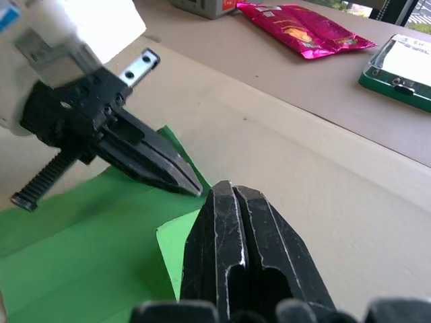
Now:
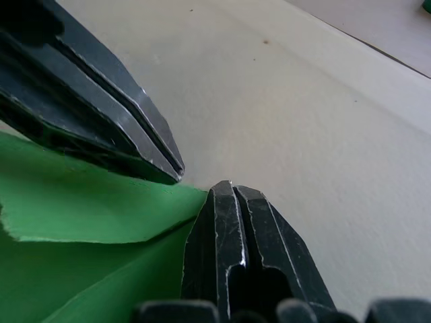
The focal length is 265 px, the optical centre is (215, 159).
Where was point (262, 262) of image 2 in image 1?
on the gripper
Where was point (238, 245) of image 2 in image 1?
on the gripper
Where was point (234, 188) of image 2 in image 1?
on the gripper
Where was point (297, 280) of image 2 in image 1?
on the gripper
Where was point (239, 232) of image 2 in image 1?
on the gripper
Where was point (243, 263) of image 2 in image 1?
on the gripper
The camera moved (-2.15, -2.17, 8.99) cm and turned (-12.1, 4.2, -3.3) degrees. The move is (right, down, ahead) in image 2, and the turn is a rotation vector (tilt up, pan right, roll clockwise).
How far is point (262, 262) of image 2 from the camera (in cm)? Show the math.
Same point in image 1: it moves with the camera, so can't triangulate
Estimated depth ≈ 5.8 cm
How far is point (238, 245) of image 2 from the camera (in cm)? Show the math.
Same point in image 1: it moves with the camera, so can't triangulate
Estimated depth ≈ 6.1 cm
